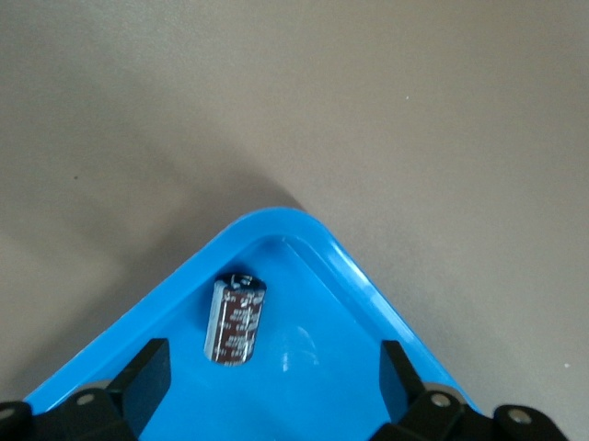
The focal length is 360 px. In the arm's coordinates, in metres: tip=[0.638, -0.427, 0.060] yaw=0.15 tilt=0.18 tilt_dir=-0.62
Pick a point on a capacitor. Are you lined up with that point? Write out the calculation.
Capacitor: pixel (237, 293)
Going straight down, the gripper lands at: (268, 303)
Error right in the image ≈ -0.017 m
Error up in the image ≈ 0.019 m
Image right, in the arm's axes = (cos(yaw), sin(yaw)) = (cos(0.15), sin(0.15)) = (0.989, 0.149)
Image up, in the arm's axes = (-sin(yaw), cos(yaw)) = (-0.149, 0.989)
Move = error right * image right + error up * image up = -0.017 * (0.989, 0.149) + 0.019 * (-0.149, 0.989) = (-0.020, 0.016) m
New position = tip + move = (0.638, -0.427) + (-0.020, 0.016) = (0.618, -0.411) m
Length of the move = sqrt((-0.020)^2 + 0.016^2) = 0.026 m
Lined up (within 0.02 m)? 0.026 >= 0.02, so no
